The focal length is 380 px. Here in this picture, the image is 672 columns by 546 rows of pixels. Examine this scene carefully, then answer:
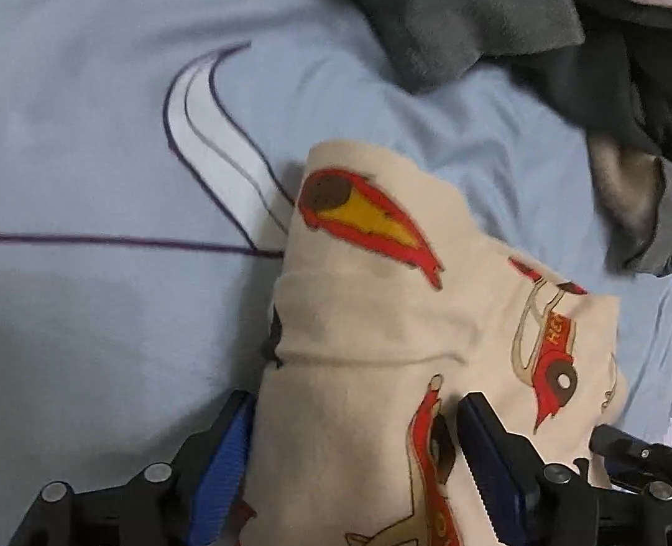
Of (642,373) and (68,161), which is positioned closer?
(68,161)

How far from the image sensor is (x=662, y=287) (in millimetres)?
319

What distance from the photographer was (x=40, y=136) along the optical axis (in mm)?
90

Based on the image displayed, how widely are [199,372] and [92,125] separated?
87 mm

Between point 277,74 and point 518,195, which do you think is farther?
point 518,195

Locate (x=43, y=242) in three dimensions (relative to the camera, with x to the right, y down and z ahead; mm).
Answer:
(-88, -11, 92)

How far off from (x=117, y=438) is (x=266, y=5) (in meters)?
0.159

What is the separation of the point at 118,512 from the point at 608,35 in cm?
32.5

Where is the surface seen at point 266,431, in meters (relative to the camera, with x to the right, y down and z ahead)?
(-0.020, 0.044, 0.101)

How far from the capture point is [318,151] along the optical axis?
0.113 metres

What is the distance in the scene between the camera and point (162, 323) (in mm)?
109

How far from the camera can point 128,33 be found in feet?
0.328

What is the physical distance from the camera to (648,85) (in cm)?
18.6

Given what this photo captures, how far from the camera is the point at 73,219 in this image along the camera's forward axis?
3.80 inches

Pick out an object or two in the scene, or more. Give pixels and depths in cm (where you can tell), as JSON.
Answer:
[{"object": "cream garment", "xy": [411, 331], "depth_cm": 10.2}, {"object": "pale blue bedsheet", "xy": [38, 45]}]

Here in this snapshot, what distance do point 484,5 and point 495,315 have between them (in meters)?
0.135

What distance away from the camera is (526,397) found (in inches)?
5.67

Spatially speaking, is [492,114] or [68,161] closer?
[68,161]
